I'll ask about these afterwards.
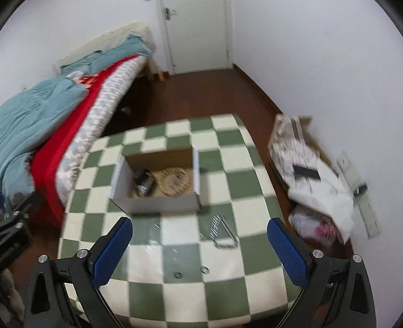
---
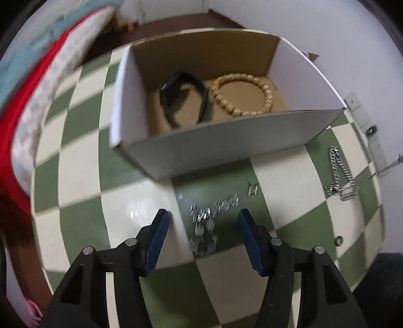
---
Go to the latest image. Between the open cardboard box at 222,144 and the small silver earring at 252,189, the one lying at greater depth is the small silver earring.
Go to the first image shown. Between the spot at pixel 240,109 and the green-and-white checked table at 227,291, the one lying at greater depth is the spot at pixel 240,109.
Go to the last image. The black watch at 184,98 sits 17 cm from the camera.
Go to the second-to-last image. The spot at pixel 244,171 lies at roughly 39 cm from the camera.
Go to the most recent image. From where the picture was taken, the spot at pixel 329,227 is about 12 cm away.
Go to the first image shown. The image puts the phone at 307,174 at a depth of 64 cm.
